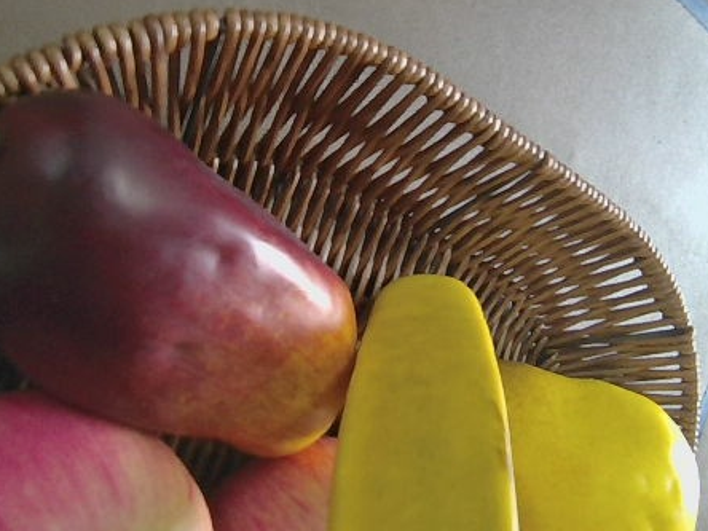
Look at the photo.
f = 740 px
distance from camera to the point at (319, 136)?
Options: 21.2 centimetres | 13.8 centimetres | 32.6 centimetres
21.2 centimetres

In this picture, how far from the camera is the point at (391, 48)?
Options: 12.1 centimetres | 18.7 centimetres | 7.9 centimetres | 5.1 centimetres
18.7 centimetres

So how far away from us is the point at (622, 48) in this picture?
Options: 47.6 centimetres | 29.4 centimetres
29.4 centimetres

